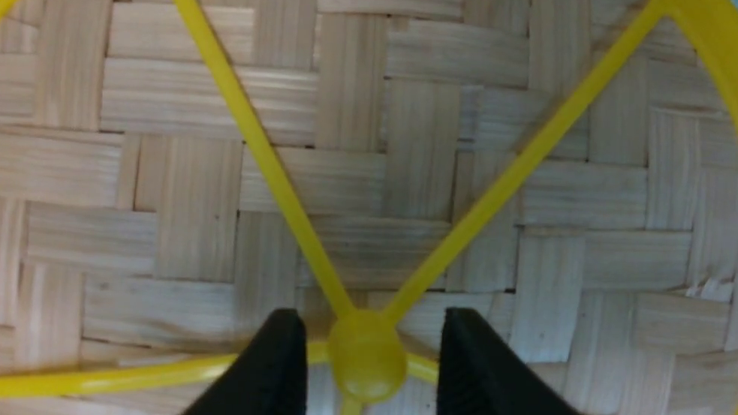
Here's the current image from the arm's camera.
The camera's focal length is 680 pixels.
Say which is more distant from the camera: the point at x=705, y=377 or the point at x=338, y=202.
The point at x=705, y=377 lies farther out.

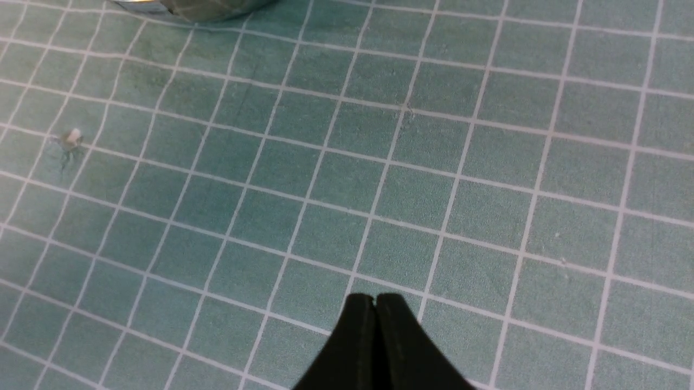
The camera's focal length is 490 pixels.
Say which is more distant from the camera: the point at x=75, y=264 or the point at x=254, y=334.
The point at x=75, y=264 lies farther out.

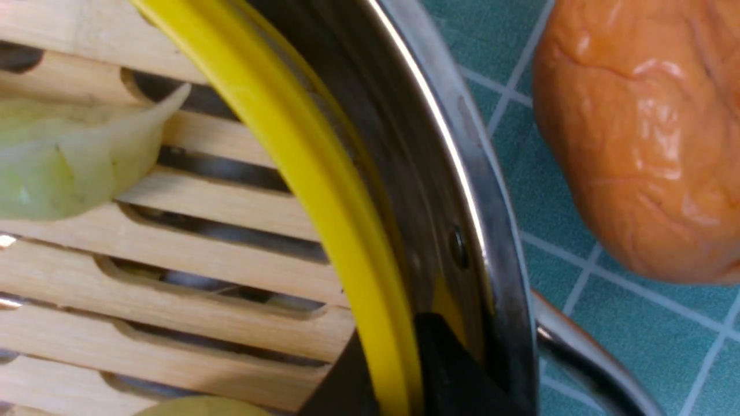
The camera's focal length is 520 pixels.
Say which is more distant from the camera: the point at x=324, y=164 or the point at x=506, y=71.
The point at x=506, y=71 lies farther out.

